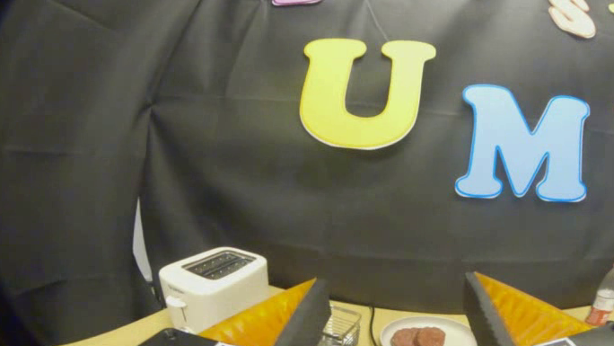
[request] Could you work out the distance between the bottle at x=607, y=293 and the spot at x=554, y=166 (m)? A rough figure will do.
[reply] 0.40 metres
[request] Could you work out the distance between the white toaster at x=213, y=284 and the white plate at x=431, y=344 (m)? A rough figure will do.
[reply] 0.43 metres
[request] Could you work out the distance between the spot at x=212, y=141 and the spot at x=384, y=166 (m)? A rough figure will do.
[reply] 0.50 metres
[request] Could you work out the distance between the spot at x=564, y=1 and the spot at x=559, y=35 (m)? A rough figure will do.
[reply] 0.20 metres
